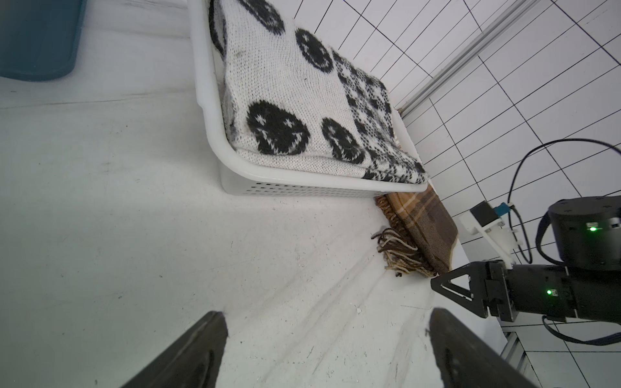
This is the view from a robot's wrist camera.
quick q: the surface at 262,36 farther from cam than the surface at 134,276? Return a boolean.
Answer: True
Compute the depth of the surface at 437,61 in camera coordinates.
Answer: 70.3 centimetres
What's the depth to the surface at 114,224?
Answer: 19.0 centimetres
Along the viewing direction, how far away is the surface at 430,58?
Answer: 68.7 centimetres
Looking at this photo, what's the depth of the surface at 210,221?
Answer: 24.0 centimetres
